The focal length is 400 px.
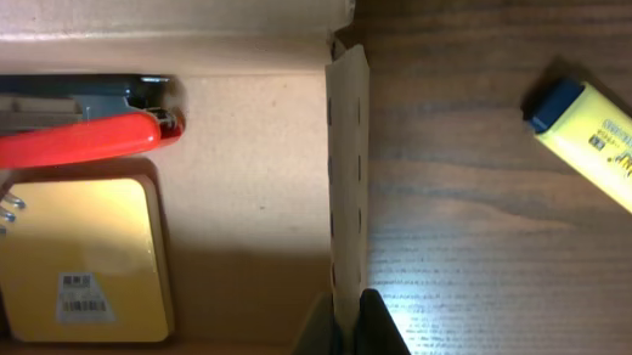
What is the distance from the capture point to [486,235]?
6.53 inches

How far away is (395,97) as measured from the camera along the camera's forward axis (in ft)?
0.526

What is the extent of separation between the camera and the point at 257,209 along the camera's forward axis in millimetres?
179

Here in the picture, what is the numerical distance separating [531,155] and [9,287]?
0.796 feet

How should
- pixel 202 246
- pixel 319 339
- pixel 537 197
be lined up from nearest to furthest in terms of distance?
pixel 319 339 < pixel 537 197 < pixel 202 246

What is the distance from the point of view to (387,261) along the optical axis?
177mm

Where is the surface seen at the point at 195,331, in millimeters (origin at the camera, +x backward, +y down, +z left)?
(-197, 76, 59)

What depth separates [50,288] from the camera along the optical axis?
190mm

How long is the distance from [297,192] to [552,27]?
0.396ft

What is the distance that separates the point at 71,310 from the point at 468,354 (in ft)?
0.616

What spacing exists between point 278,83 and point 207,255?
87mm

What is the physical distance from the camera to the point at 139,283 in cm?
18.4

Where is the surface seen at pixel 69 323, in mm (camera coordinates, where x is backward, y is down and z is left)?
(-193, 69, 116)

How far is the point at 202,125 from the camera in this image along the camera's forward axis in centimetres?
17.3

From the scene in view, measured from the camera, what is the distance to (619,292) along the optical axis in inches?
6.34

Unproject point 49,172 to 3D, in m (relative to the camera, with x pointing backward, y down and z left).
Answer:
(-0.184, -0.002, 0.120)

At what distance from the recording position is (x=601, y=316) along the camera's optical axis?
16.5 cm

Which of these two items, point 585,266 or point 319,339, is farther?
point 585,266

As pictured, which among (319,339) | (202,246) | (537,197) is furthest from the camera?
(202,246)

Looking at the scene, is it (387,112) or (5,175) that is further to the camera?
(5,175)

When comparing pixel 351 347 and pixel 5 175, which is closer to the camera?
pixel 351 347

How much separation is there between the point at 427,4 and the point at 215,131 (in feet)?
0.332

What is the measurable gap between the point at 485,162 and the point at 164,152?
13.9 centimetres
